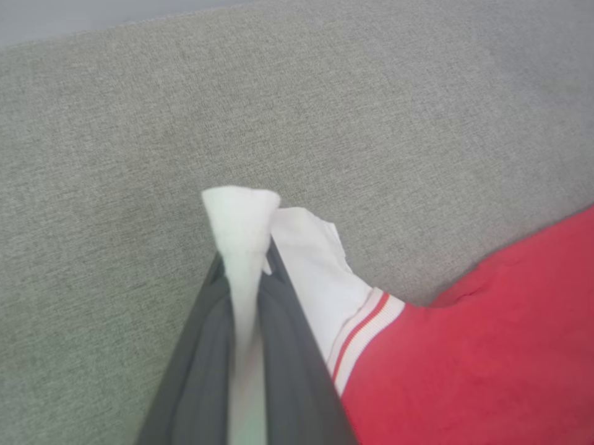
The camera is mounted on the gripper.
| the point at (566, 16) depth value | 32cm |
| the point at (439, 23) to the point at (28, 157) depth separation | 11cm |
| the point at (364, 239) observed depth | 19cm |
| range the point at (129, 377) to the point at (364, 239) | 15cm |
| nearest to cam (the point at (172, 220)|the point at (206, 65)) | The point at (172, 220) |
| the point at (129, 377) distance from lens | 14cm |
| line length the point at (439, 23) to the point at (566, 16) | 19cm |
